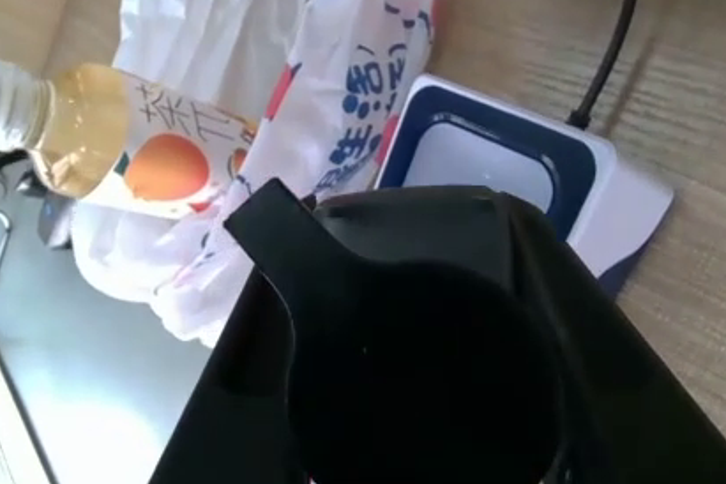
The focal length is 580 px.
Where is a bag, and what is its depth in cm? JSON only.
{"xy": [364, 34], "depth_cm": 26.6}
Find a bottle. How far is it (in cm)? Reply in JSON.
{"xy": [136, 149], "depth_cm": 28.3}
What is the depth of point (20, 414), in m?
2.178
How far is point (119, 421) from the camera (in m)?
1.779
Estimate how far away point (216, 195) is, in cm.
31.6
